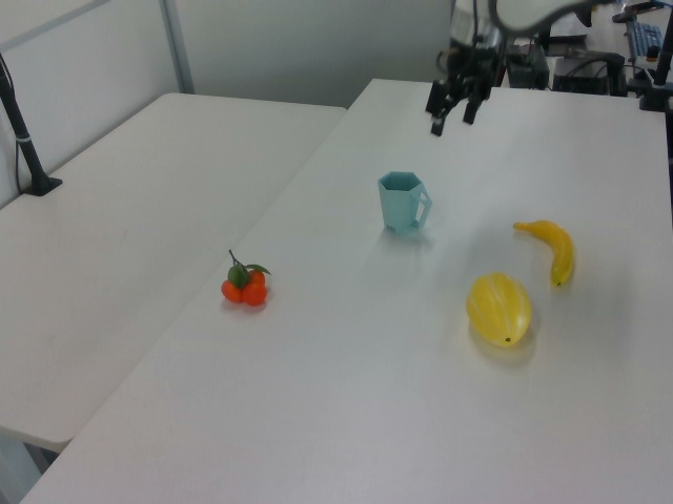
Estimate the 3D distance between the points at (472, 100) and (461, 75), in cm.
10.8
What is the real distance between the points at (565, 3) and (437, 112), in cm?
28.1
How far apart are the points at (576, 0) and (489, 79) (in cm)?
29.2
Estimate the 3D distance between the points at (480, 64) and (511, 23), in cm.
16.0
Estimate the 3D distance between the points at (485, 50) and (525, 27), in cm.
15.8
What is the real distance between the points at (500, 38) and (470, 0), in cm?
8.1
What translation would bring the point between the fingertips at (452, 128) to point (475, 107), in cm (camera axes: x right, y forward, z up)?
4.2, -0.2, 3.8
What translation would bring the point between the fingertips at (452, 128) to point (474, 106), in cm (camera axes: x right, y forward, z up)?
4.0, 0.0, 4.0
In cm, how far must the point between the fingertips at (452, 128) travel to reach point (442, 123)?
5.7
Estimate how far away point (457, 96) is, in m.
1.099
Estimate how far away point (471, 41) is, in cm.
103.0
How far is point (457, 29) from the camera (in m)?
1.036
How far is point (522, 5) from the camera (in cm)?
87.8
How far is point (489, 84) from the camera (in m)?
1.153
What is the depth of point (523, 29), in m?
0.902
